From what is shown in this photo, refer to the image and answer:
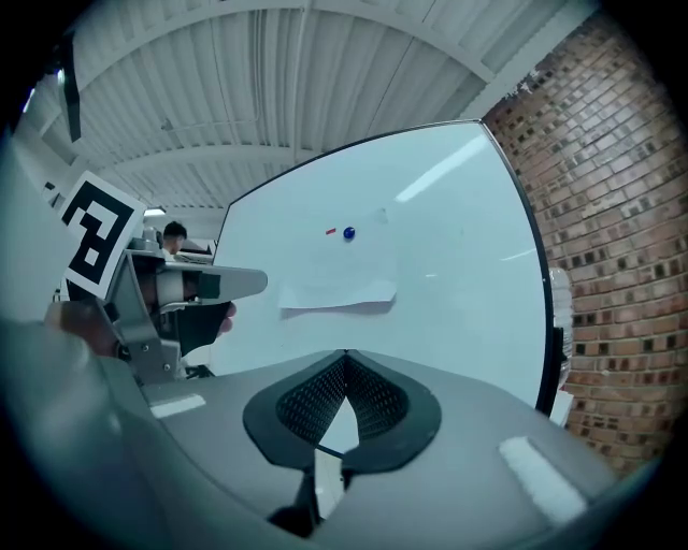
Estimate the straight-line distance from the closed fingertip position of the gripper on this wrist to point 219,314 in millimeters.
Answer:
108

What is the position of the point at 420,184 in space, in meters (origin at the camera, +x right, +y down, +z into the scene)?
(0.171, -0.197, 0.323)

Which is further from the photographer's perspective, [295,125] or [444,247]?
[295,125]

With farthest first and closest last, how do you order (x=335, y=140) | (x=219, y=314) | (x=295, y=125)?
1. (x=335, y=140)
2. (x=295, y=125)
3. (x=219, y=314)

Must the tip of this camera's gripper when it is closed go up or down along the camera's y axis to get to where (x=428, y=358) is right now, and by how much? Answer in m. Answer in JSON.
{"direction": "down", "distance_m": 0.101}

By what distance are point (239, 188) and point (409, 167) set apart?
8.729 ft

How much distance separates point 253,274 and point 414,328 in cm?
26.7

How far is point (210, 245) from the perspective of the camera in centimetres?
378.1

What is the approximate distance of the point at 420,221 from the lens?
0.307 meters

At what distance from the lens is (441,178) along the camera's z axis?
0.999ft

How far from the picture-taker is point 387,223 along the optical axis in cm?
33.8

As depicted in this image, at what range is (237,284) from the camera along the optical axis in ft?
0.391

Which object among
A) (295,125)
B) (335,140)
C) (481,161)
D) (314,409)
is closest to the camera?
(314,409)

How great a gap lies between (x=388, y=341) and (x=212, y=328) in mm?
273

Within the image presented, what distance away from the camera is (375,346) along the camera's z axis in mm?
292

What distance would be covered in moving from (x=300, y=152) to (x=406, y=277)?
6.341 ft

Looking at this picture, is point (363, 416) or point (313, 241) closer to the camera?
point (363, 416)

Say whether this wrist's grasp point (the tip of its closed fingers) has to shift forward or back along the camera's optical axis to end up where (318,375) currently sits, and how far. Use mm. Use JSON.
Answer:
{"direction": "back", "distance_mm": 30}

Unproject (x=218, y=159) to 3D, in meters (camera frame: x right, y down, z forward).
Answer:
(-1.516, -1.339, 1.416)

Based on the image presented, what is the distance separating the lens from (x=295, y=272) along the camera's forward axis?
0.416 metres

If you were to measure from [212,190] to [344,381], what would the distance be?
3220mm

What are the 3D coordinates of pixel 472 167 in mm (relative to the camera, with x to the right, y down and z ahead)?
(291, -238, 276)

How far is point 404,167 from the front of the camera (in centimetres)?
34.9

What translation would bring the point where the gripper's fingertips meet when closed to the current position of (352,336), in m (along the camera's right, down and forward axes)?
(0.021, 0.081, 0.209)

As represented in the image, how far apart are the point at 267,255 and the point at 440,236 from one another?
476 millimetres

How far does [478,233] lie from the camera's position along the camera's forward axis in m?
0.253

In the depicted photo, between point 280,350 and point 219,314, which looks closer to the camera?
point 219,314
